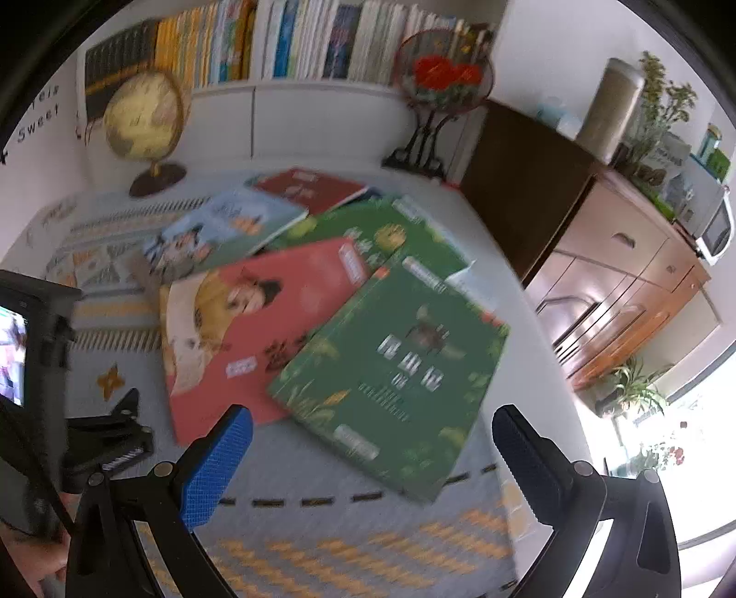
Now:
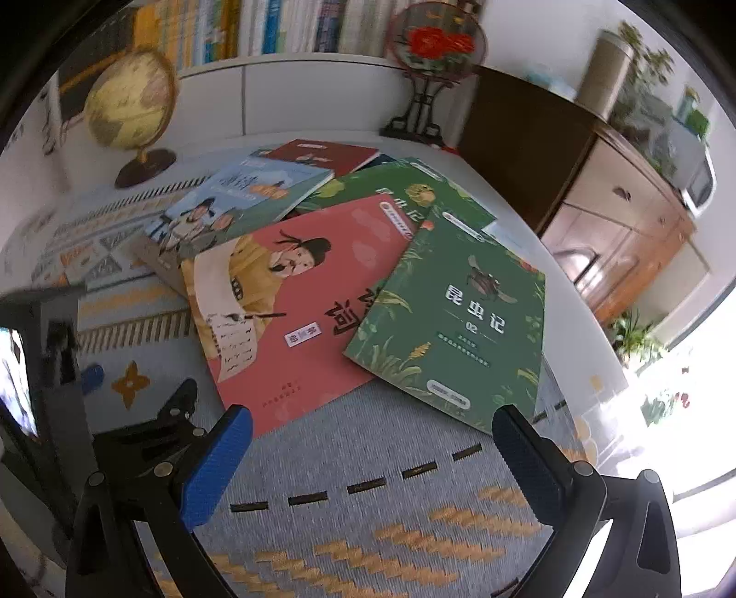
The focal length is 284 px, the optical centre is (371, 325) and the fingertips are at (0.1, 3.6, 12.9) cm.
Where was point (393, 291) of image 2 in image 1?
[326, 338]
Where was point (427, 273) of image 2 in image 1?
[366, 323]
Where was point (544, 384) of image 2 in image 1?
[474, 445]
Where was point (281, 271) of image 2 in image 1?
[235, 307]
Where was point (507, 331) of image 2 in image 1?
[442, 387]
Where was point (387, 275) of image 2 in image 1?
[324, 322]
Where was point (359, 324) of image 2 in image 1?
[285, 365]
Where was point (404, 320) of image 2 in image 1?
[328, 368]
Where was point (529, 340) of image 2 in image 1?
[466, 399]
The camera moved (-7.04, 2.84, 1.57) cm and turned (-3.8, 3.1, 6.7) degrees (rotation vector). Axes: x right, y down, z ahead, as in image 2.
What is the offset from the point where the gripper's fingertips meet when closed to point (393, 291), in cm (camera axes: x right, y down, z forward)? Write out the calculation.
Match in image 1: (326, 338)
Lens distortion: small
Without the rotation = (326, 338) rotated by (3.8, -3.1, -6.7) degrees = (311, 325)
Parallax in x = 311 − 393 = -82 px
Pixels from centre = 311 − 371 = -60 px
Depth = (focal length × move right − pixels from centre × move ahead) ÷ parallax = (284 × (-7.04) − (-60) × 1.57) ÷ (-82) = (-1999.36 − (-94.2)) ÷ (-82) = -1905.16 ÷ (-82) = 23.2 cm
Right of the camera = (x − centre x) × depth ÷ focal length = (393 − 371) × 23.2 ÷ 284 = 1.8 cm
Down from the camera = (y − centre y) × depth ÷ focal length = (291 − 325) × 23.2 ÷ 284 = -2.8 cm
Offset = (right, down, depth) − fingertips = (1.8, -2.8, 23.2) − (0.1, 3.6, 12.9) = (1.7, -6.4, 10.3) cm
Would the fingertips close on that exact spot? no
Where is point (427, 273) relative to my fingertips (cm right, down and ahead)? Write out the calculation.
Match in image 1: (366, 323)
Lens distortion: small
Without the rotation = (366, 323) rotated by (3.8, -3.1, -6.7) degrees = (349, 306)
Parallax in x = 349 − 427 = -78 px
Pixels from centre = 349 − 371 = -22 px
Depth = (focal length × move right − pixels from centre × move ahead) ÷ parallax = (284 × (-7.04) − (-22) × 1.57) ÷ (-78) = (-1999.36 − (-34.54)) ÷ (-78) = -1964.82 ÷ (-78) = 25.2 cm
Right of the camera ≈ 5.1 cm
Down from the camera ≈ -4.8 cm
Offset = (right, down, depth) − fingertips = (5.1, -4.8, 25.2) − (0.1, 3.6, 12.9) = (5.0, -8.4, 12.3) cm
Would the fingertips close on that exact spot? no
